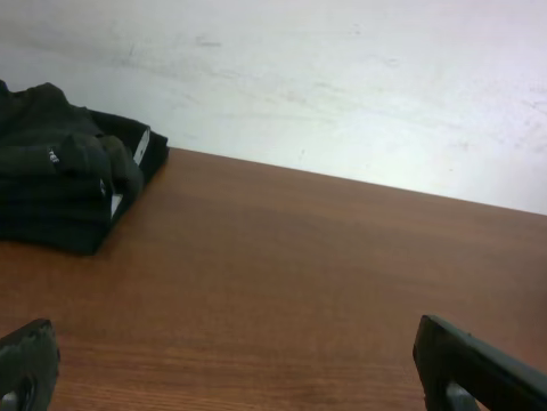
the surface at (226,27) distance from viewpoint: 527 millimeters
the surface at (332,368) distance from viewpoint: 306 millimeters
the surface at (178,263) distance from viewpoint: 367 millimeters
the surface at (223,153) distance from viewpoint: 620 millimeters
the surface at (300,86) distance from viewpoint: 577 millimeters
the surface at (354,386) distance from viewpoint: 297 millimeters
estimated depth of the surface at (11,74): 524 millimeters
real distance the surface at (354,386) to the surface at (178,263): 194 millimeters
